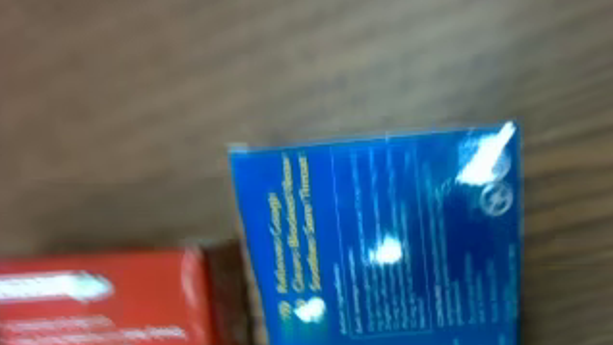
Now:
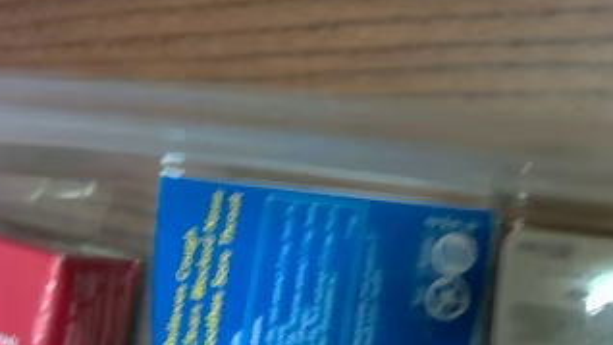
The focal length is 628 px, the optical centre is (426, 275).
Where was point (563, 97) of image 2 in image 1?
out of view
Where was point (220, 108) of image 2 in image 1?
out of view
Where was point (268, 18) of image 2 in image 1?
out of view
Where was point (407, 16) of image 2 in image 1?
out of view
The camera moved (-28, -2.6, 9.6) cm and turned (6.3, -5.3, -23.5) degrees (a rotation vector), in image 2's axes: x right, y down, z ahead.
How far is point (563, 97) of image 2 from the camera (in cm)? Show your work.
Match in image 1: out of view, so can't triangulate
Estimated depth ≈ 16.1 cm
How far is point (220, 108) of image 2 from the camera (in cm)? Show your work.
Match in image 1: out of view, so can't triangulate
Estimated depth ≈ 18.2 cm
